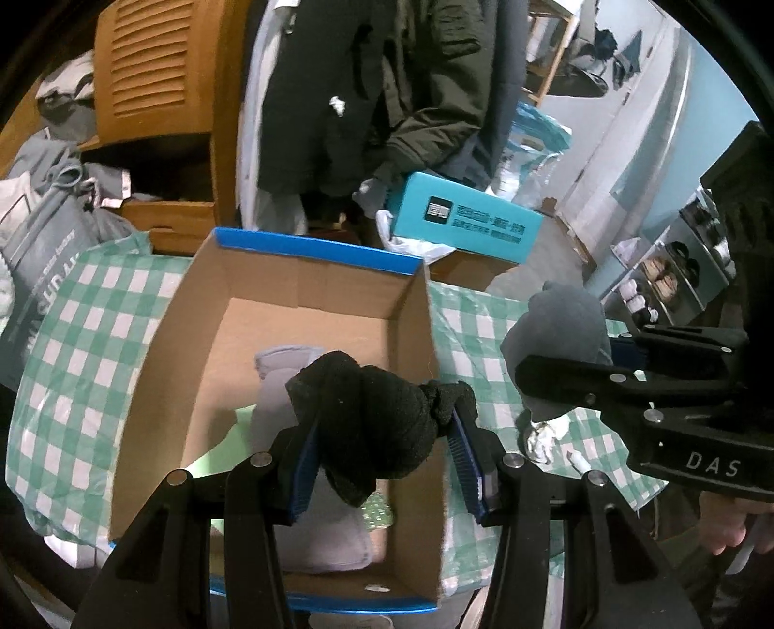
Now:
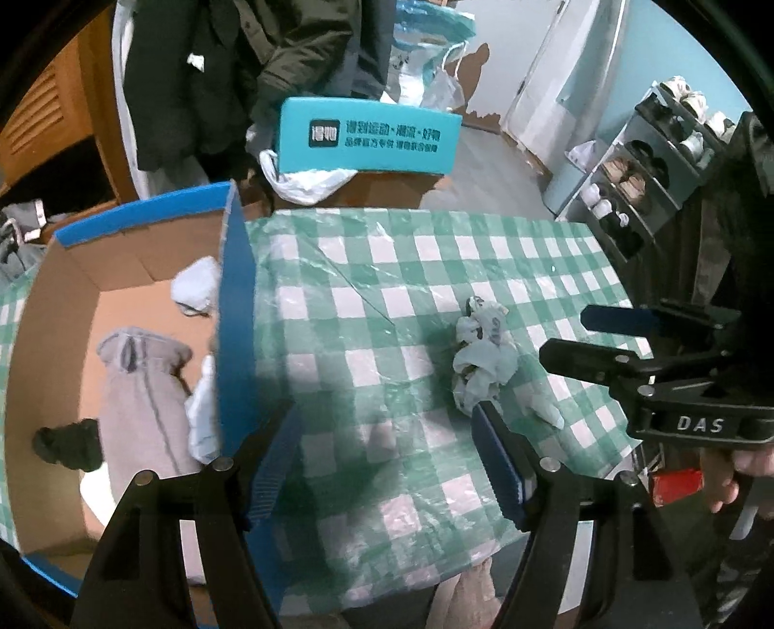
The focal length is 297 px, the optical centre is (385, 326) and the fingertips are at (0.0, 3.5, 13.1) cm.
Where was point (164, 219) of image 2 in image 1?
[347, 264]
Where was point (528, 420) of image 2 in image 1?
[567, 469]
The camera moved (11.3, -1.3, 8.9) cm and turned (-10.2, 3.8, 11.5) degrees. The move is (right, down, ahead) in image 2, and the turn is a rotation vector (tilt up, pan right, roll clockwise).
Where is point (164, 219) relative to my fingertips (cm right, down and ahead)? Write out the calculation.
Same point in image 1: (347, 264)
Lens distortion: too large to triangulate
Depth by eye ≈ 18.7 cm
Right of the camera ≈ -18.6 cm
Down from the camera ≈ -9.1 cm
Offset = (right, down, depth) - fingertips = (-18.6, -9.1, 18.7) - (0.0, 3.5, 13.1) = (-18.6, -12.6, 5.6) cm
Is that point where the fingertips would close? no
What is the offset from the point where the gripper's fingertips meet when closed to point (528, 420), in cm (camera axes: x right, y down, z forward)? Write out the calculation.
Same point in image 1: (567, 469)
Lens distortion: too large to triangulate
Depth by eye ≈ 28.3 cm
Right of the camera ≈ 15.4 cm
Down from the camera ≈ 10.1 cm
Offset = (right, down, depth) - fingertips = (15.4, 10.1, 28.3) - (0.0, 3.5, 13.1) = (15.4, 6.6, 15.2) cm
Is that point where the fingertips would close? no
